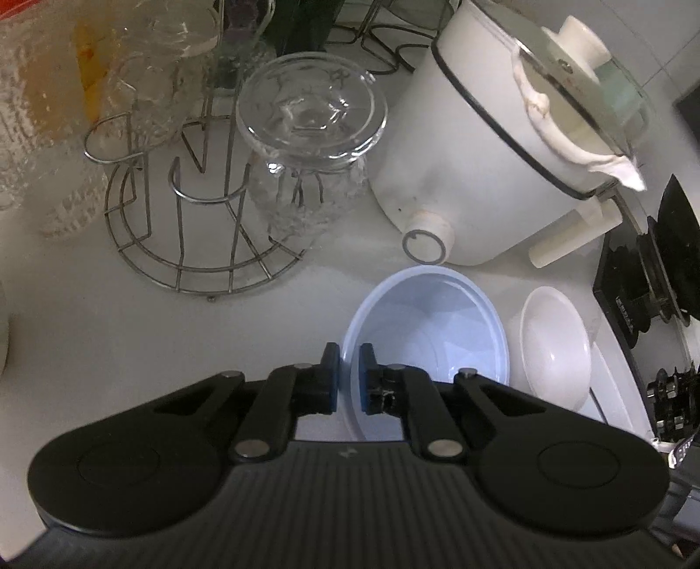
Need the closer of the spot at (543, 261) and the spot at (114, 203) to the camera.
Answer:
the spot at (114, 203)
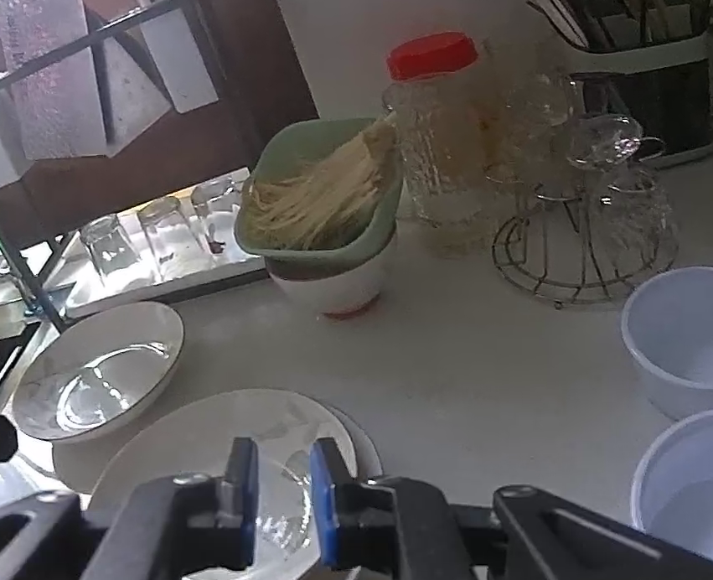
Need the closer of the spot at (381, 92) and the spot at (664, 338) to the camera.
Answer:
the spot at (664, 338)
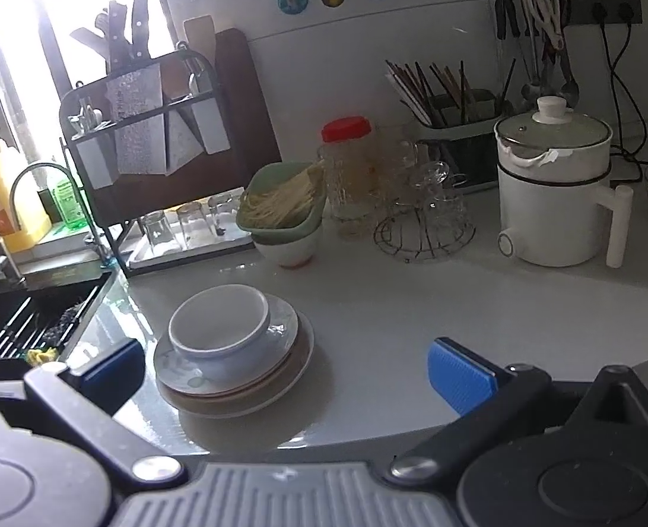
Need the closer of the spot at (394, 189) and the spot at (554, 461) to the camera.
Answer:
the spot at (554, 461)
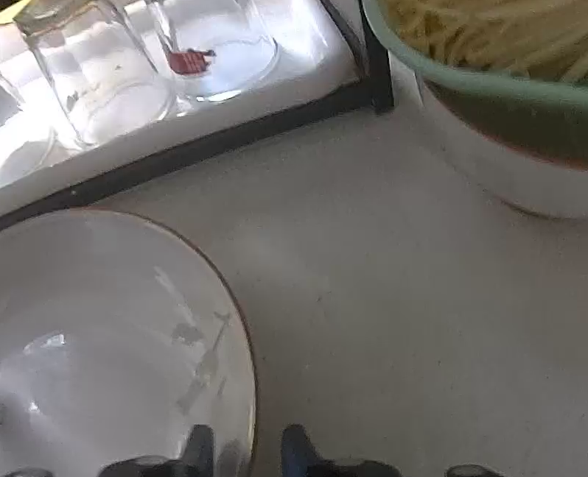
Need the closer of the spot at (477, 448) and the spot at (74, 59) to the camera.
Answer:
the spot at (477, 448)
